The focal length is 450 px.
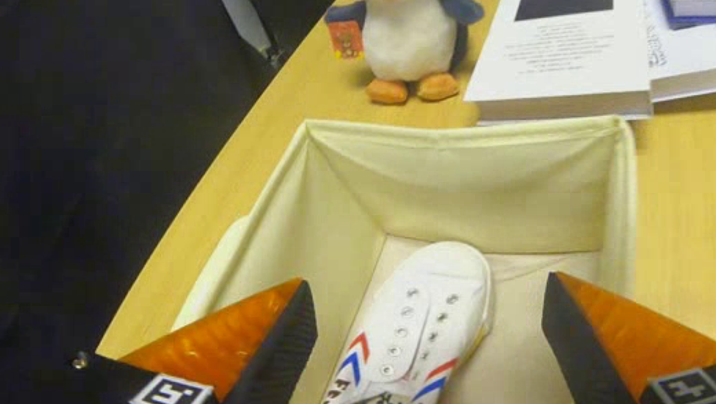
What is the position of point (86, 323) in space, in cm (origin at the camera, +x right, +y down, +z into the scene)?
(-56.5, 31.8, 78.4)

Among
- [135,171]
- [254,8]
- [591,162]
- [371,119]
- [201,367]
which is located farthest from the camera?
[254,8]

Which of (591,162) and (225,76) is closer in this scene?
(591,162)

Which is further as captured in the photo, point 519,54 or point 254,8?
point 254,8

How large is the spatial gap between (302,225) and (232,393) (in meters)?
0.193

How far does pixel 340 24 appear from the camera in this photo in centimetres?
48.0

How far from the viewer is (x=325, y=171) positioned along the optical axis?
300mm

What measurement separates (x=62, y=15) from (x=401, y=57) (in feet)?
2.037

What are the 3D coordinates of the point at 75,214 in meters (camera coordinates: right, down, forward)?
(-0.542, 0.059, 0.748)

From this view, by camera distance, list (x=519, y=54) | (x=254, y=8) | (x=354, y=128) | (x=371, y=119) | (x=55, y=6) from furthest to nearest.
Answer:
(x=254, y=8), (x=55, y=6), (x=371, y=119), (x=519, y=54), (x=354, y=128)

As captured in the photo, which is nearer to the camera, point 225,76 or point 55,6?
point 55,6

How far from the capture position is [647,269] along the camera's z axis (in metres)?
0.293

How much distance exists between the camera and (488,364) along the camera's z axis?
30.4 centimetres

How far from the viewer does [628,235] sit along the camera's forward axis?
6.43 inches

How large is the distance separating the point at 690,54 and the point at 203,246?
1.793 ft

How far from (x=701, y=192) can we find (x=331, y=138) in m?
0.304

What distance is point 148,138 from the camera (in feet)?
2.726

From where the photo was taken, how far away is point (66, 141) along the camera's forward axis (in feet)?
2.298

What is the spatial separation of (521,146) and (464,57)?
0.337 meters

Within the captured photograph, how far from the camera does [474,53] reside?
512 millimetres

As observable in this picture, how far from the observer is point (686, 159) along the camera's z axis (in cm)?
32.0

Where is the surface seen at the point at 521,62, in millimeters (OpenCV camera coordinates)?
(146, -141, 368)

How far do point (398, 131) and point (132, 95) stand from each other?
0.722 metres
